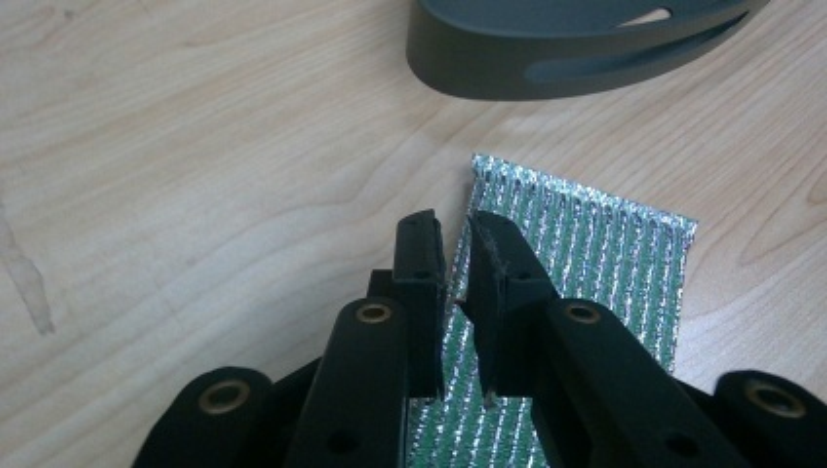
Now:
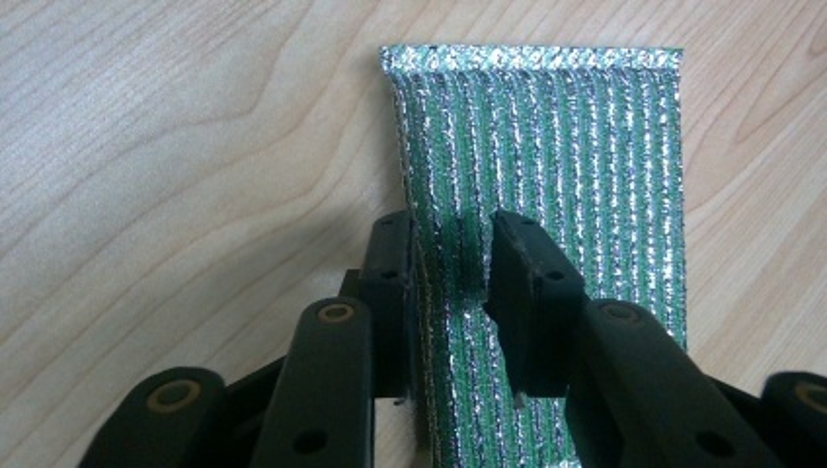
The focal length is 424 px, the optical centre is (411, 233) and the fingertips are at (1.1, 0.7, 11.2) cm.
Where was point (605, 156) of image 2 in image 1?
[610, 264]
